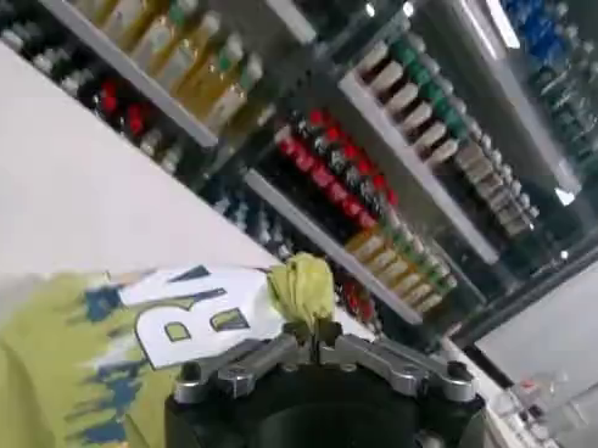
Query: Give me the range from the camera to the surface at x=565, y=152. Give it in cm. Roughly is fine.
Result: 135 centimetres.
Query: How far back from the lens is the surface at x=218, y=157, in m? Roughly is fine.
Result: 1.01 metres.
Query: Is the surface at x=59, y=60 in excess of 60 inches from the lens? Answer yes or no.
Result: No.
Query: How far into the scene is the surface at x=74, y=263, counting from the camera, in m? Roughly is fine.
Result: 0.31 metres.
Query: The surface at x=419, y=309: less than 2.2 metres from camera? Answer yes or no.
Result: Yes.
